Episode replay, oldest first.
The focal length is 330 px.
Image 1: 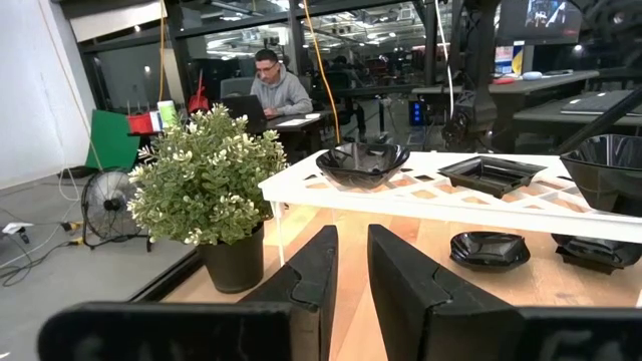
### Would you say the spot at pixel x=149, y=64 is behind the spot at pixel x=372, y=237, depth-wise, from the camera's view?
Yes

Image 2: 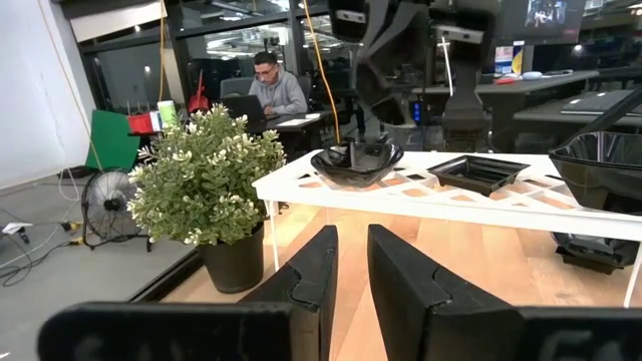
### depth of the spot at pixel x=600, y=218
0.19 metres

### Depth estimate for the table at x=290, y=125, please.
2.27 metres

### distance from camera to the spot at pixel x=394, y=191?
0.27 metres

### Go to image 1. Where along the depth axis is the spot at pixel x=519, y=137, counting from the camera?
1.17 metres

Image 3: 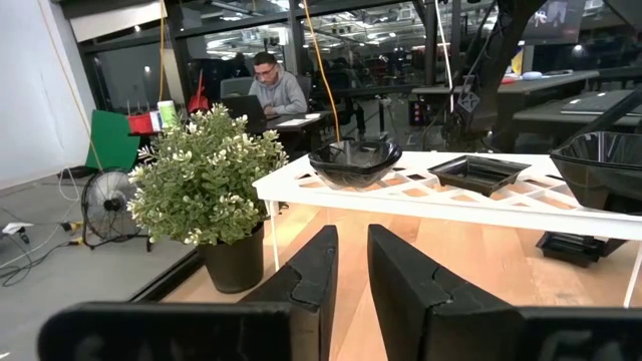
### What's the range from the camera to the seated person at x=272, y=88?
2.90 metres

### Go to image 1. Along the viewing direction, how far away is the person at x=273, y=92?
2.67 metres

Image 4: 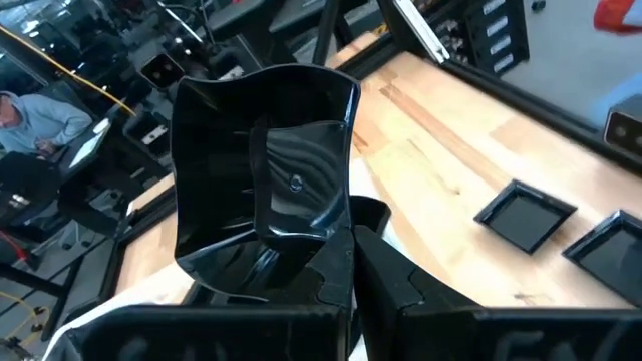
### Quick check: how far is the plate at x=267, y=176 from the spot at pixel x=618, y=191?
0.33 metres

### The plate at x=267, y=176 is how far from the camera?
0.14 metres

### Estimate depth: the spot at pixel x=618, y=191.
0.29 metres

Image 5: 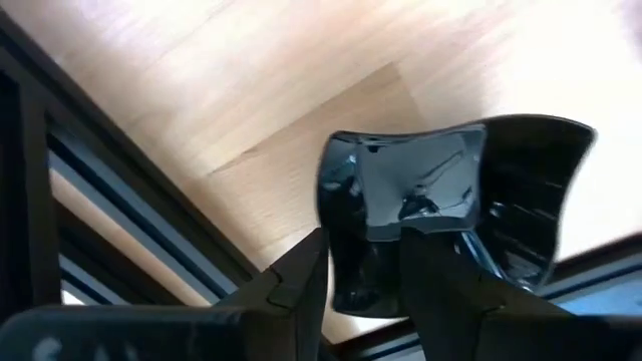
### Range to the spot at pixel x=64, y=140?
0.13 metres

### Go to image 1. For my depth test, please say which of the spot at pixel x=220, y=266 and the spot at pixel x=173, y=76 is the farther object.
The spot at pixel x=173, y=76

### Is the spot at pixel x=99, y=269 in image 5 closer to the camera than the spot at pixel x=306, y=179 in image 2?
Yes

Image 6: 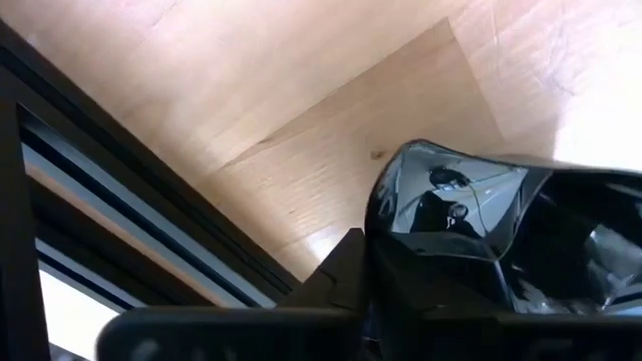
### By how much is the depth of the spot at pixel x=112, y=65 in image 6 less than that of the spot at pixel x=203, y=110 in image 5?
0.03 metres

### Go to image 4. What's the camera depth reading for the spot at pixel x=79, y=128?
2.37 metres

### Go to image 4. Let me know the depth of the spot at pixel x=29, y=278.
2.78 metres

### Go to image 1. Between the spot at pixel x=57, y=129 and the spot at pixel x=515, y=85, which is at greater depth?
The spot at pixel x=57, y=129

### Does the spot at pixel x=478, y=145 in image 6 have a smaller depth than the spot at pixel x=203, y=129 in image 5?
Yes

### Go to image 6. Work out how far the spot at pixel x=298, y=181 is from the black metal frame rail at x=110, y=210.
0.08 metres

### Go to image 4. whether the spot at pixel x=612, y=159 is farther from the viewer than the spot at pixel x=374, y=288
Yes

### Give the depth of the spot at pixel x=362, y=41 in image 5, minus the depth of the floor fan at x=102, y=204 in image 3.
-2.45 metres

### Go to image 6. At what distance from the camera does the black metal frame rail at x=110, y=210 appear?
0.13 metres

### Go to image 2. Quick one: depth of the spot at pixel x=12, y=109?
3.46 metres

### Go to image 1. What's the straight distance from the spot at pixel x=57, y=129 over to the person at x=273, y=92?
2.95 metres

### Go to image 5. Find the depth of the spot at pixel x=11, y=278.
0.09 metres

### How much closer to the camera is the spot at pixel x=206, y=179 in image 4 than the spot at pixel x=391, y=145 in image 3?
0.17 metres

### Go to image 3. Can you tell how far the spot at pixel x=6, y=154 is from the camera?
3.70 metres

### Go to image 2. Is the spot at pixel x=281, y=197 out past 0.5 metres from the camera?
No

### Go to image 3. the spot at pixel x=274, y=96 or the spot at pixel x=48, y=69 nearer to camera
The spot at pixel x=274, y=96

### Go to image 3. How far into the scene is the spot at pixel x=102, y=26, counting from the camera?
4.02 metres

